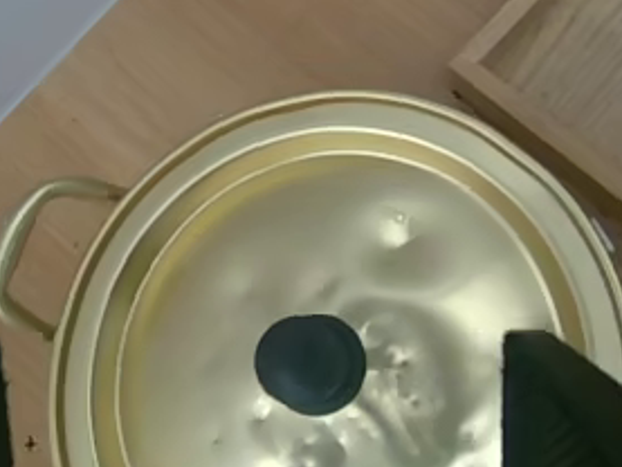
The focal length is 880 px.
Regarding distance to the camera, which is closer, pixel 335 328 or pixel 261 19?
pixel 335 328

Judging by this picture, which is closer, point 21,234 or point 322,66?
point 21,234

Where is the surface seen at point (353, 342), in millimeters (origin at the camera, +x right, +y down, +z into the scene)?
(12, 30, 248)

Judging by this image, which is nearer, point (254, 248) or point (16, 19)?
point (254, 248)

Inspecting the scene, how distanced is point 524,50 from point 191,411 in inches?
7.04

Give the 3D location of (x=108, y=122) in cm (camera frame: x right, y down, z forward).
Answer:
(-8.7, -4.8, 37.9)

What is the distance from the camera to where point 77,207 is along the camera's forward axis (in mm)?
373

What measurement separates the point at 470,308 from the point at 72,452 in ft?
0.412

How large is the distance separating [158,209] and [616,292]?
14.0cm

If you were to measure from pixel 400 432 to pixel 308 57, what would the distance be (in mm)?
174

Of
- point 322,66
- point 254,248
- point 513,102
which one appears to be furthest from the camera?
point 322,66

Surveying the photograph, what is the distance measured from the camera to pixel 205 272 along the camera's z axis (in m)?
0.275

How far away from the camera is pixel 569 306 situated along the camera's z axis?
243 millimetres

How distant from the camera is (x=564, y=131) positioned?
0.301 m

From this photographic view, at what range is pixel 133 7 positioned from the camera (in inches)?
15.28

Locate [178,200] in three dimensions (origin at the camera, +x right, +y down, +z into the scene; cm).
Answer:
(-4.2, -1.1, 28.1)

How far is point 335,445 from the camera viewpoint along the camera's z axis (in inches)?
9.72

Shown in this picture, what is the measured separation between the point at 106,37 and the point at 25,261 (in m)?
0.104

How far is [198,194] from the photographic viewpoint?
0.280m

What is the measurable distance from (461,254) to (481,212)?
14 millimetres

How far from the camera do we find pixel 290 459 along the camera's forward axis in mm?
250

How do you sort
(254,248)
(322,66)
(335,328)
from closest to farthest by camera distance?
(335,328), (254,248), (322,66)

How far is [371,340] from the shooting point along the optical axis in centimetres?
25.1
